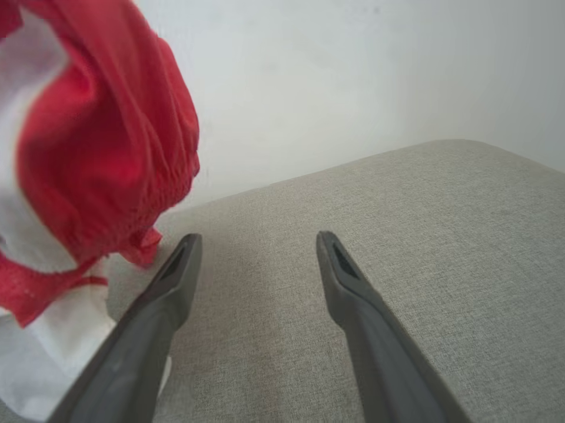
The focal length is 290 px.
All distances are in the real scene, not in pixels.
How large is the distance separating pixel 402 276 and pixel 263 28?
44.2 cm

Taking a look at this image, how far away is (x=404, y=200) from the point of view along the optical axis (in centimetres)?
30.7

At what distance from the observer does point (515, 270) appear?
20.8 cm

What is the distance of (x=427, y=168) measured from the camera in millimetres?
363

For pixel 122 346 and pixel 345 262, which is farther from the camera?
pixel 345 262

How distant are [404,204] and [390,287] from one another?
0.115 meters

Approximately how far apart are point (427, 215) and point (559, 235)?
0.096 metres

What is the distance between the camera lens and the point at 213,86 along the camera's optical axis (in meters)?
0.497

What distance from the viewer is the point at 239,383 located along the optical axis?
0.595 ft

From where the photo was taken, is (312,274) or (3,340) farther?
(312,274)

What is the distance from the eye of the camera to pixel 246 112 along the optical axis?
1.717 feet

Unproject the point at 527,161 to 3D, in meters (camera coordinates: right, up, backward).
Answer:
(0.297, 0.060, -0.353)

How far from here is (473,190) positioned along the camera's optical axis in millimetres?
304

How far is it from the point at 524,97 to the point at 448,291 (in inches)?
22.44

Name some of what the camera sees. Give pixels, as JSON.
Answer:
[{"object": "red-and-white garment", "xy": [87, 153]}]

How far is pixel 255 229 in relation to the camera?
0.319 m

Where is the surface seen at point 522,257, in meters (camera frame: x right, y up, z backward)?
(0.179, -0.034, -0.218)

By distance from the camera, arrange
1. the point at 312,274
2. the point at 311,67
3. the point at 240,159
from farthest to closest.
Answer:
the point at 240,159 > the point at 311,67 > the point at 312,274
